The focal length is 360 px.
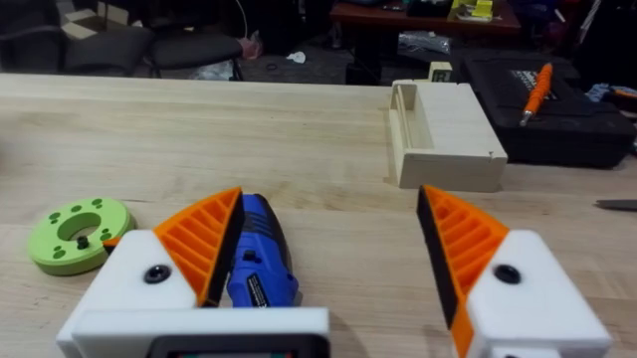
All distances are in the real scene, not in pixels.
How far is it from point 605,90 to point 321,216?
0.436 metres

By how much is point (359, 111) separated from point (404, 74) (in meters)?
2.176

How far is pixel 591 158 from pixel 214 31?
92.39 inches

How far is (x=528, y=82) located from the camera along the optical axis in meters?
0.515

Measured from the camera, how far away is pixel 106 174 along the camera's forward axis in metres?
0.448

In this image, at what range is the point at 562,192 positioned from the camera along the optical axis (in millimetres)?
426

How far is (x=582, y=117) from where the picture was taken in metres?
0.436

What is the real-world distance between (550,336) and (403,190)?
33.0 centimetres

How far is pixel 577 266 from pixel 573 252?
1.7cm

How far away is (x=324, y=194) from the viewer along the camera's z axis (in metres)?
0.421

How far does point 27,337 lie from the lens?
29.0 centimetres

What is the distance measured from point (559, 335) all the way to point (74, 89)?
2.433 feet

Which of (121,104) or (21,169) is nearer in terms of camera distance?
(21,169)

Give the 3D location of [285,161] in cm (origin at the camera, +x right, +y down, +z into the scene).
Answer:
(-4.9, -1.5, 47.0)

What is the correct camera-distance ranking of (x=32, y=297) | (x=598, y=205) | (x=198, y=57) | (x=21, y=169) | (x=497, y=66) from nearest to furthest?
(x=32, y=297) → (x=598, y=205) → (x=21, y=169) → (x=497, y=66) → (x=198, y=57)

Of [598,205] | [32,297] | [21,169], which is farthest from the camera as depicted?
[21,169]

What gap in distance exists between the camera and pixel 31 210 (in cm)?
39.8

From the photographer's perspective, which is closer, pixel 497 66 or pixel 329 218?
pixel 329 218

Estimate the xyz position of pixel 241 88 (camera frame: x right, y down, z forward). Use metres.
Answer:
(-0.142, -0.149, 0.632)

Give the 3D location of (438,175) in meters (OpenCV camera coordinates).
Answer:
(0.132, 0.002, 0.415)

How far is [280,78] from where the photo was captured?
2.691 meters

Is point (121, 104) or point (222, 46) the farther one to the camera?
point (222, 46)

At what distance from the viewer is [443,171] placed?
41.2 cm
